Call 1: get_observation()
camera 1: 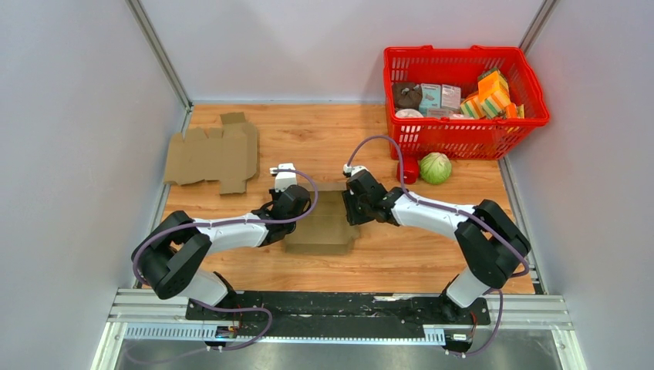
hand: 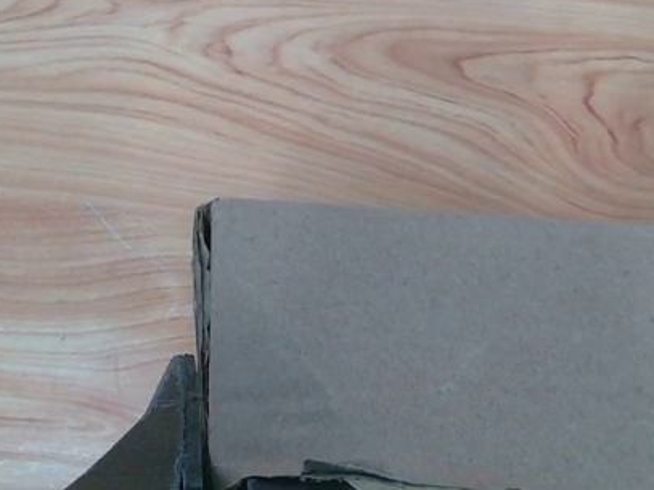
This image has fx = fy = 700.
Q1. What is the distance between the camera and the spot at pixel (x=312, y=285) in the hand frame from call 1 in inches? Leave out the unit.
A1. 4.1

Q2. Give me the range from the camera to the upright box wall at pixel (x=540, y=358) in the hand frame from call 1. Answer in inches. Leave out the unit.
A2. 4.1

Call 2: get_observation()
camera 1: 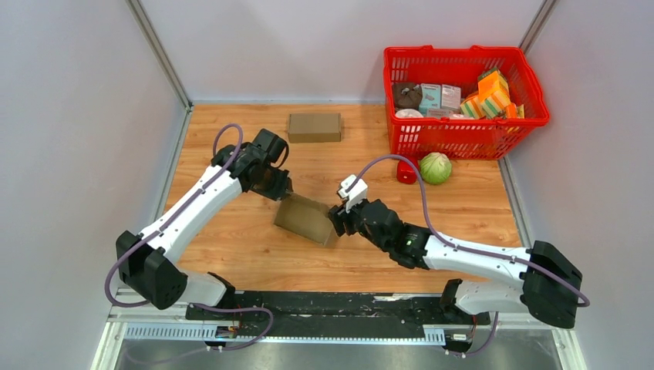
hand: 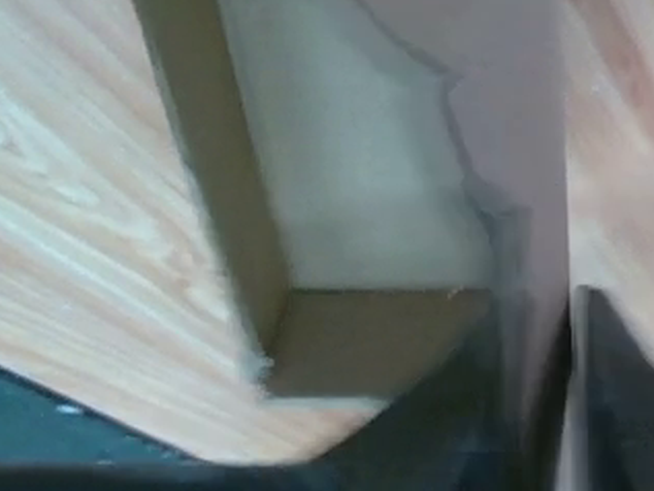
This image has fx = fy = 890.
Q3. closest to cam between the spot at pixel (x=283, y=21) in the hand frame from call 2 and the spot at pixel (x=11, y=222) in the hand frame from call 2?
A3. spot at pixel (x=283, y=21) in the hand frame from call 2

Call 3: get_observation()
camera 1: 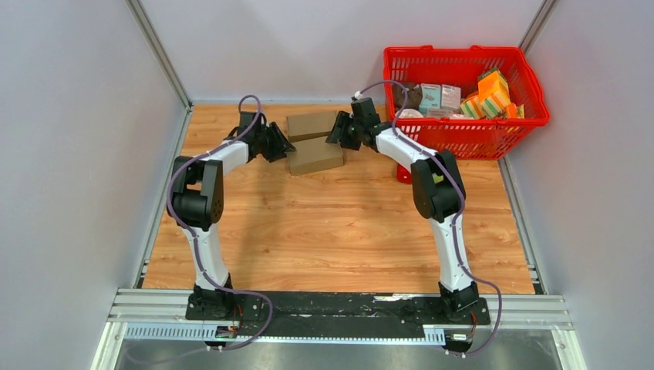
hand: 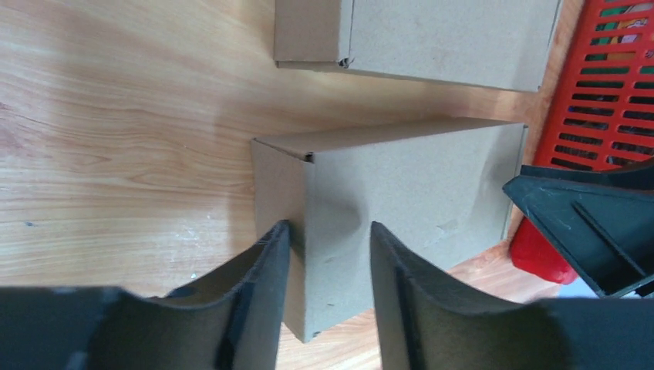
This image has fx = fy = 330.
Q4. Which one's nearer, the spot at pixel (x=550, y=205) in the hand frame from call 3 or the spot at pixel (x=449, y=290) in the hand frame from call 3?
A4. spot at pixel (x=449, y=290) in the hand frame from call 3

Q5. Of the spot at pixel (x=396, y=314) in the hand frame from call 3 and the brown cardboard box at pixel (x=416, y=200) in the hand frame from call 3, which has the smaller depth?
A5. spot at pixel (x=396, y=314) in the hand frame from call 3

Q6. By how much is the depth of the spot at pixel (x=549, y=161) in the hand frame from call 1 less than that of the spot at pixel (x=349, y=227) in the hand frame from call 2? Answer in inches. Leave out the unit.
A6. 4.6

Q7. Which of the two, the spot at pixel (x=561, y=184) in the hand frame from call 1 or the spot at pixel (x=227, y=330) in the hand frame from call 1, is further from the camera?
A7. spot at pixel (x=561, y=184) in the hand frame from call 1

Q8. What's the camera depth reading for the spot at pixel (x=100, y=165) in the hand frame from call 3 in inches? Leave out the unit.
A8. 5.1

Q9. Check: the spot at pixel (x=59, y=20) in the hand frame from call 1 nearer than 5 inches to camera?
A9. no

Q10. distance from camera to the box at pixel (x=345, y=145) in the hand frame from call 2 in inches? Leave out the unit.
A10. 12.4

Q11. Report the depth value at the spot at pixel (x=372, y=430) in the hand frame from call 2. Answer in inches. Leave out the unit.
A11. 3.5

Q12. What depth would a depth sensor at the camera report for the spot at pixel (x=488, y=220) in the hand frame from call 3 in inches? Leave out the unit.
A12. 9.0

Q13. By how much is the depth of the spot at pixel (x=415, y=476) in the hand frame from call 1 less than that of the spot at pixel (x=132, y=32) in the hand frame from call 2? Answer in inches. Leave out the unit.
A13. 7.8

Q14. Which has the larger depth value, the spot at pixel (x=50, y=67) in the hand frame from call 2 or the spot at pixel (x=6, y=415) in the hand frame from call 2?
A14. spot at pixel (x=6, y=415) in the hand frame from call 2

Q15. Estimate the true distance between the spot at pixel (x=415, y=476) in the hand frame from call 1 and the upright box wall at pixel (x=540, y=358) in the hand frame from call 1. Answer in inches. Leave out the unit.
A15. 1.0

